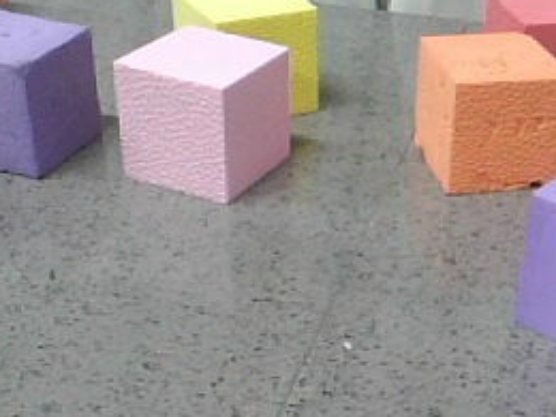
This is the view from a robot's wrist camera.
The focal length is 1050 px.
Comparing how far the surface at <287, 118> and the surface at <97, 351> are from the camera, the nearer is the surface at <97, 351>.
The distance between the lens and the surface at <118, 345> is forty-one centimetres.
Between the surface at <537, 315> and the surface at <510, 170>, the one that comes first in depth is the surface at <537, 315>.
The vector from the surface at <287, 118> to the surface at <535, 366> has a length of twenty-one centimetres.
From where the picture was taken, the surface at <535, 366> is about forty centimetres away.
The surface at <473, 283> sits forty-five centimetres from the camera.
